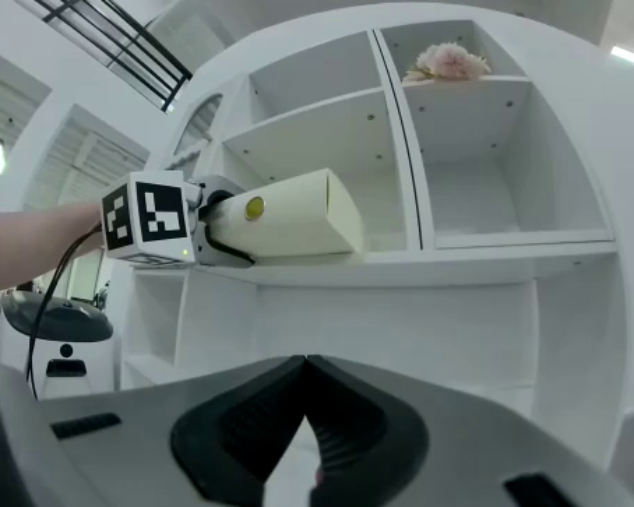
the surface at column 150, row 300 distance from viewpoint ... 19.7 inches.
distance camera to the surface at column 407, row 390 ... 2.8 inches.
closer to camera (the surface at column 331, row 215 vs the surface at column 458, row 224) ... The surface at column 331, row 215.
